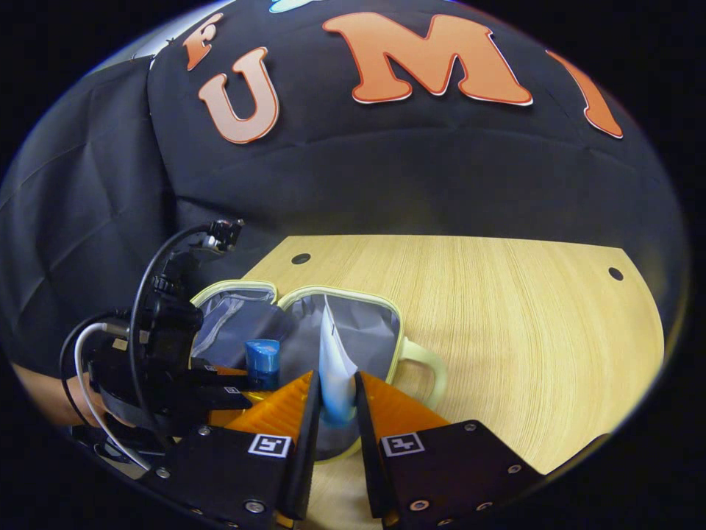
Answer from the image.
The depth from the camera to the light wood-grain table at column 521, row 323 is 32.2 cm.
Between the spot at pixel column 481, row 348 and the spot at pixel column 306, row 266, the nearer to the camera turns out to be the spot at pixel column 481, row 348.
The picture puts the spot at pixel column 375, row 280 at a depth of 50.6 cm.
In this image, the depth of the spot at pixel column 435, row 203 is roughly 54.8 cm.
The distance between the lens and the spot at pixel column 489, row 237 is 55.5 cm.
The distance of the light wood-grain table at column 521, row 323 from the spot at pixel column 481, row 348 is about 9.7 cm.
